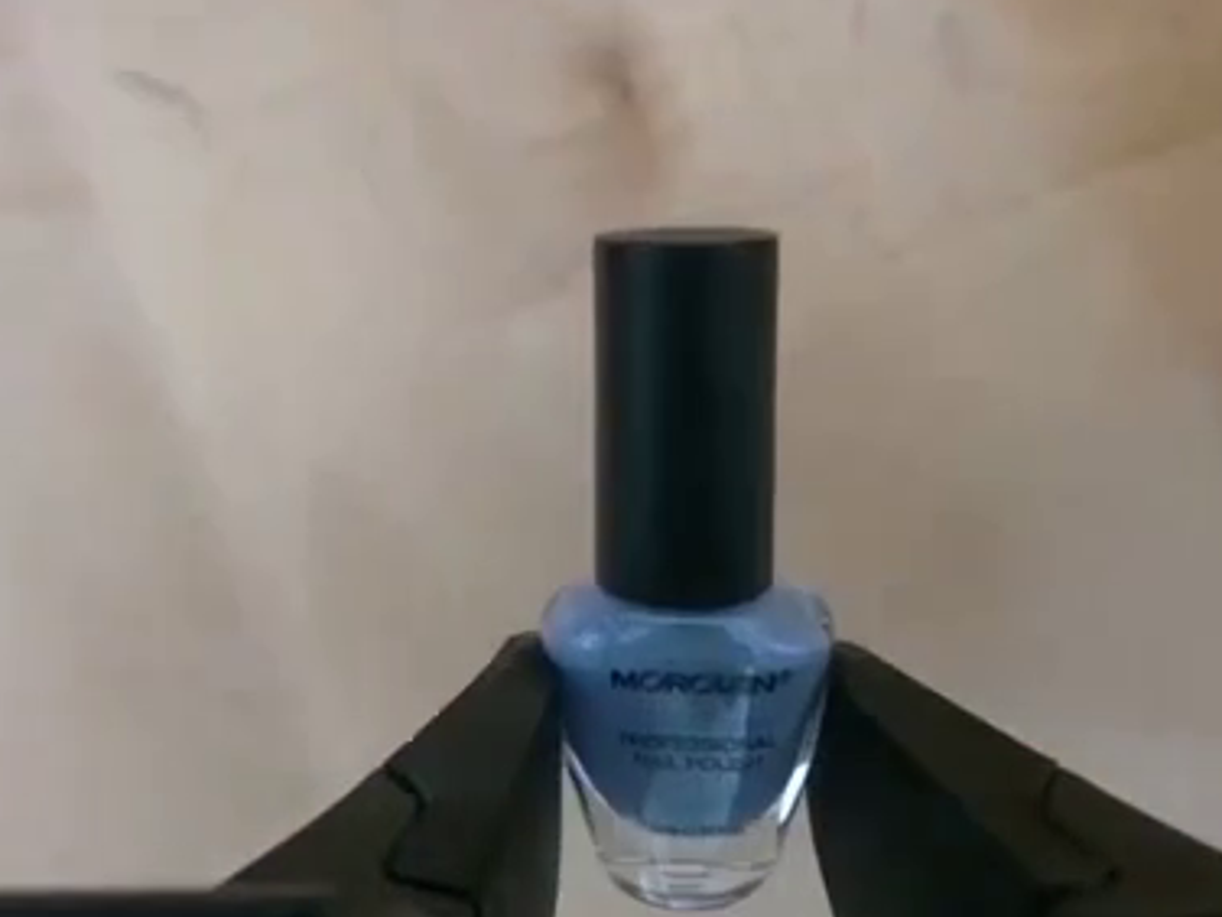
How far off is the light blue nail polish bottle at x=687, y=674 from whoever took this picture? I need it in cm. 9.1 centimetres
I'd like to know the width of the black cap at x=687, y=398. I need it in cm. 1.6 centimetres
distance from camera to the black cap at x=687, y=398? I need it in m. 0.088 metres
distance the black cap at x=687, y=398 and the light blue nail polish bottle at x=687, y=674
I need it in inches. 0.9 inches
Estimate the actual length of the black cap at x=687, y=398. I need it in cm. 3.2 centimetres
